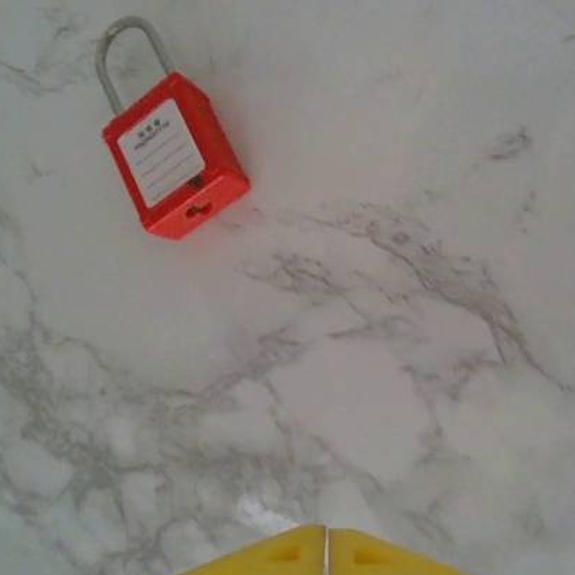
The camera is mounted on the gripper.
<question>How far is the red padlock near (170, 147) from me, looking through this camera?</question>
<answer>19.6 centimeters</answer>
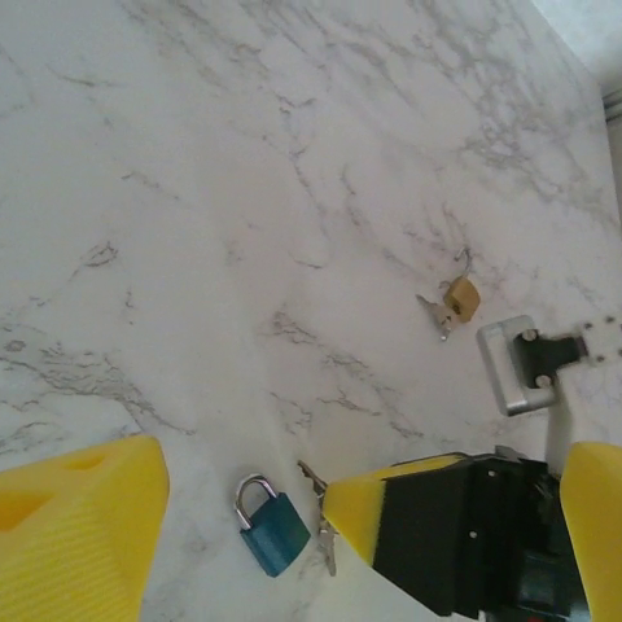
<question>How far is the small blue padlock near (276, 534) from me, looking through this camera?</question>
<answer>21.3 centimeters</answer>
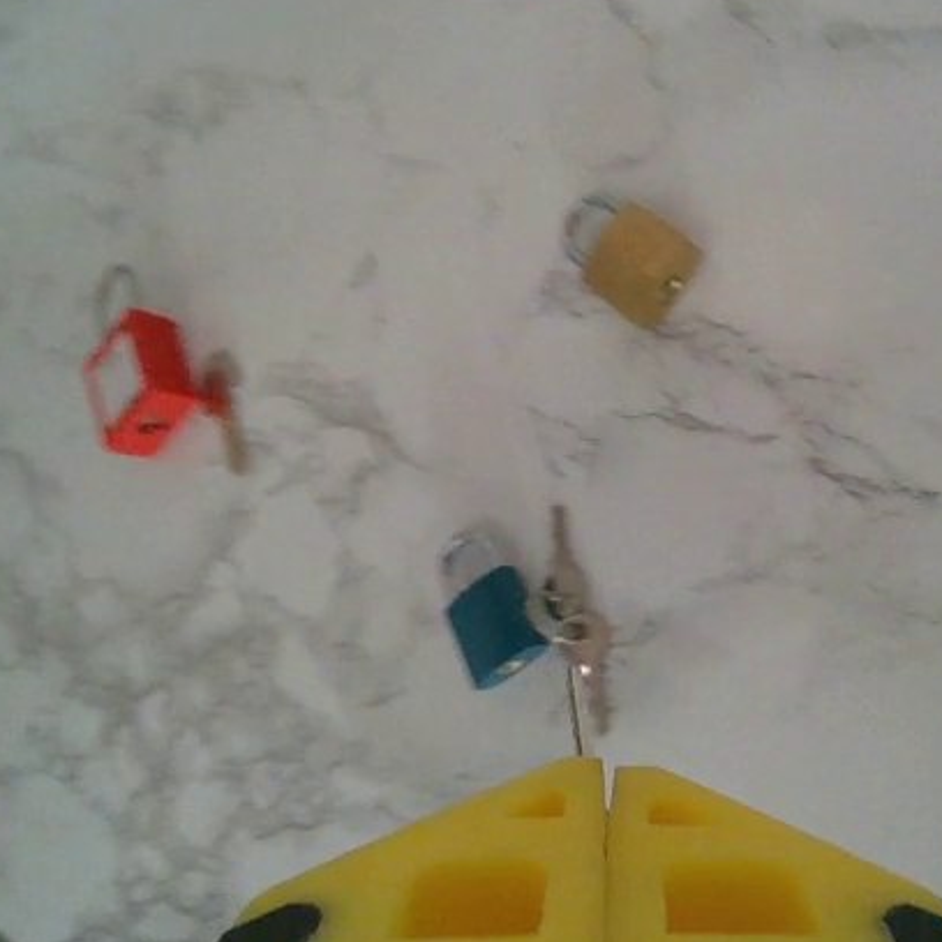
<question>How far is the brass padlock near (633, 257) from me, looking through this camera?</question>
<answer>22.7 centimeters</answer>
